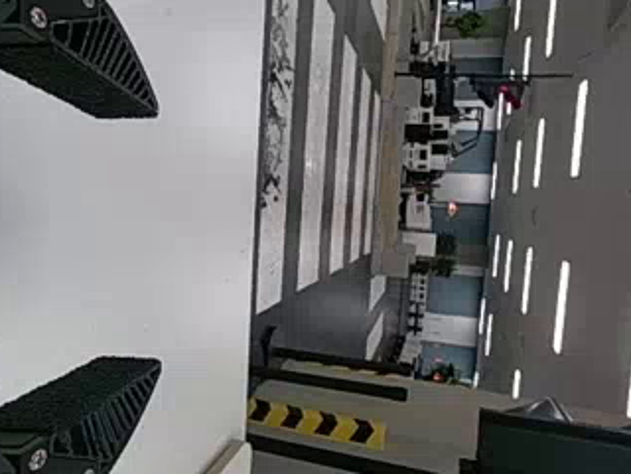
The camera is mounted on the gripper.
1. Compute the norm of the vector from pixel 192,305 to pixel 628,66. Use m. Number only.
5.39
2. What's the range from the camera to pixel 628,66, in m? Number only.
4.30
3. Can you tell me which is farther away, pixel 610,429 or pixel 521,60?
pixel 521,60
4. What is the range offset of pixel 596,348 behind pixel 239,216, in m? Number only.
3.94
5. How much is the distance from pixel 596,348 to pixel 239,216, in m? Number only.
5.12
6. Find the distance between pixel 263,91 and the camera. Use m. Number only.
2.33
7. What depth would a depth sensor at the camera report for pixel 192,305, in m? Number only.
0.44
